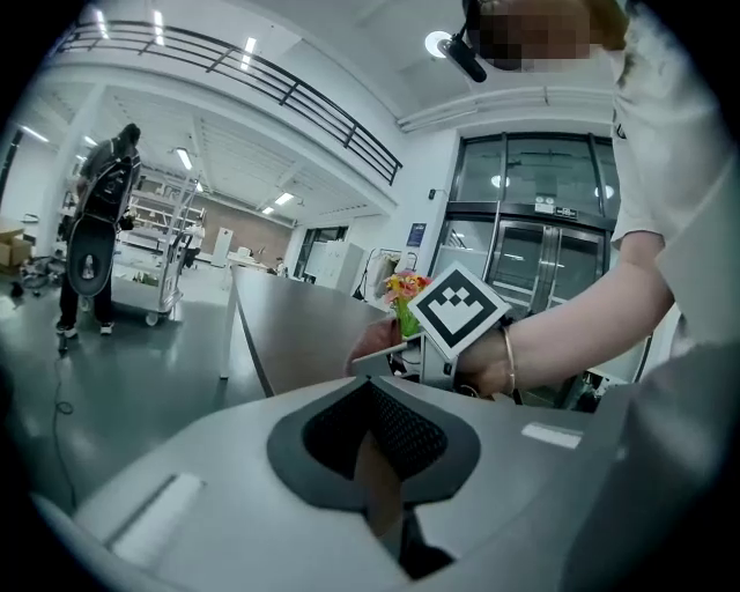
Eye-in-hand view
Input: Please tell me the depth of pixel <433, 263> as seen from the camera. Answer in m.
Output: 3.11 meters
Input: Pixel <429, 291> or pixel <508, 245>, farther from camera?
Output: pixel <508, 245>
Input: Could you estimate how far pixel <423, 186> is from the camera (m)?
Output: 3.13 meters
Input: Pixel <325, 158> vs pixel <480, 150>: is the first one farther from the camera?
Output: nope
